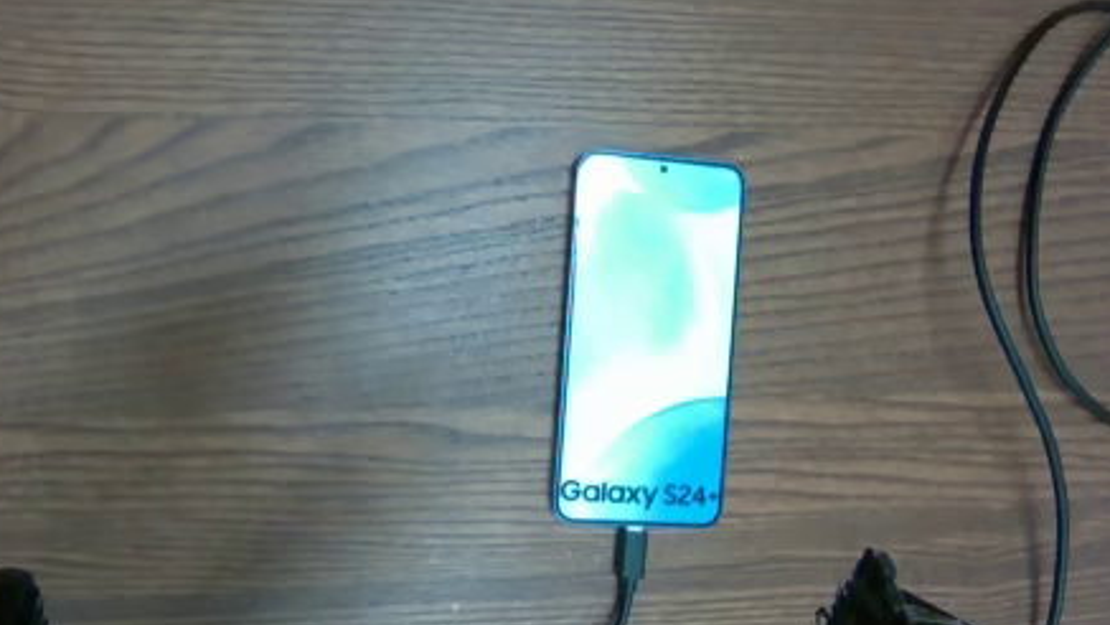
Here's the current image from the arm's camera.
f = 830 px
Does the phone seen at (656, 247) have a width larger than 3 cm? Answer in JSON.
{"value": true}
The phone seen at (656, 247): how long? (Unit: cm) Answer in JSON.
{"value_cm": 15.6}
